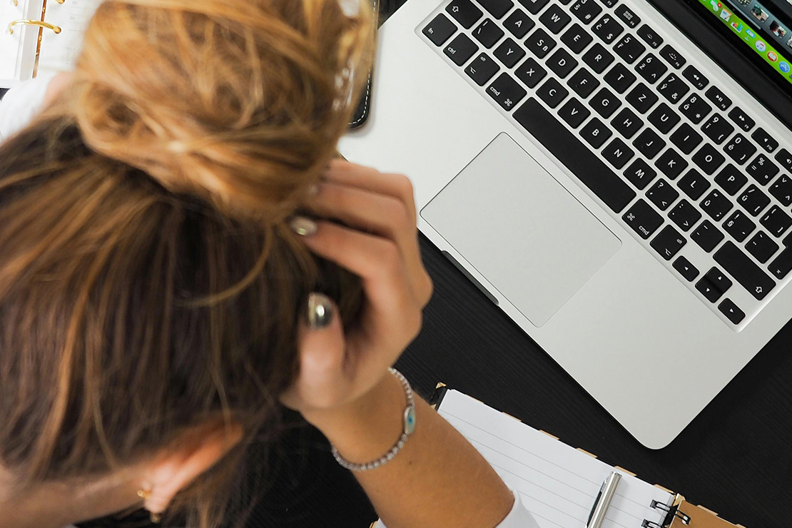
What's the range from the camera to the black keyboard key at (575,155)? Its depth is about 612 millimeters.
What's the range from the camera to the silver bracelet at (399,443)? Its depth is about 504 millimeters.
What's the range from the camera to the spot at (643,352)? Its depth is about 591 millimeters.
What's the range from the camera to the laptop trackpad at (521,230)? Its depth is about 606 millimeters.
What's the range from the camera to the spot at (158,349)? Its depth is about 332 millimeters.
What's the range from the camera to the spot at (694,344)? Its depth is about 591 millimeters.
